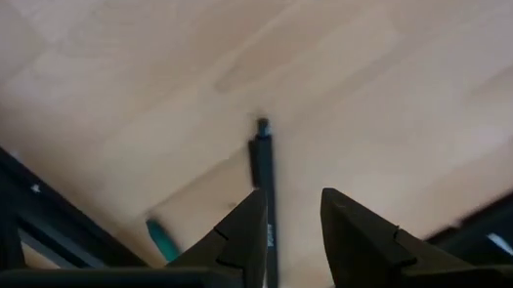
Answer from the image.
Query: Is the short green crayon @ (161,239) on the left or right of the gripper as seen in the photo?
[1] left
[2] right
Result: 1
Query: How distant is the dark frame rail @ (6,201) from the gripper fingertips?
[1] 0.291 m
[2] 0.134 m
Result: 2
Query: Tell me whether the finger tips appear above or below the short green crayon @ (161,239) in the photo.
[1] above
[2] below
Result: 1
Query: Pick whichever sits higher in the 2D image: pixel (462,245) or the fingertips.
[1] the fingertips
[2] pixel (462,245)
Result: 1
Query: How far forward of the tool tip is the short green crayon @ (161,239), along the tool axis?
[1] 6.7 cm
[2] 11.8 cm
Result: 1
